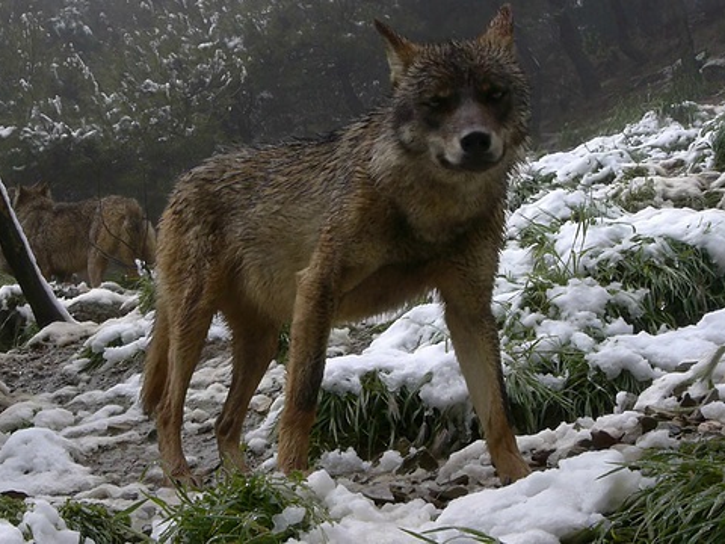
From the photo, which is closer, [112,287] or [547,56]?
[112,287]

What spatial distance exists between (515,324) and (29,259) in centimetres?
588

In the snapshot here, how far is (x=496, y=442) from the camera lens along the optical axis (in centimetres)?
417

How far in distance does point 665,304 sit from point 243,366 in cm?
250

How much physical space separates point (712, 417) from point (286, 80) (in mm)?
21858

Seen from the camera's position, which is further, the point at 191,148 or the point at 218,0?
the point at 218,0

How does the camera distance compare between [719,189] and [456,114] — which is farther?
[719,189]

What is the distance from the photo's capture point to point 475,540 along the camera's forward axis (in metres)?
2.95

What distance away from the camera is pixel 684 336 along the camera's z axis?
17.4ft

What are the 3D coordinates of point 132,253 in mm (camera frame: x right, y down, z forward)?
(-3336, -274, 14500)

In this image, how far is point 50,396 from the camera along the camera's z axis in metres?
7.89

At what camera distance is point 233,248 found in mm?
5174

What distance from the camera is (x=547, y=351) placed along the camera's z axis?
218 inches

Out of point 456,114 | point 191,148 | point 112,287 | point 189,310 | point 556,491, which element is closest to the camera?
point 556,491

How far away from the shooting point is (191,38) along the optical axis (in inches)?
1051

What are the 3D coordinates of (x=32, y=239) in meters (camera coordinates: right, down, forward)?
(-5.11, -0.50, 15.46)

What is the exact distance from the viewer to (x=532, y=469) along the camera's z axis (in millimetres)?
4266

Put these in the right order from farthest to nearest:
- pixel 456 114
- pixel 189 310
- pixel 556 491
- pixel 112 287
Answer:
pixel 112 287 > pixel 189 310 > pixel 456 114 > pixel 556 491

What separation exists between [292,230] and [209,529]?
2005 mm

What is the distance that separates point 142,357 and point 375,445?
3.46 metres

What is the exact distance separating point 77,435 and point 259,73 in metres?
19.3

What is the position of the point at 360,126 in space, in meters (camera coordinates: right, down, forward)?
(-0.01, -0.69, 4.78)

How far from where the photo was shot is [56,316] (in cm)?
1008
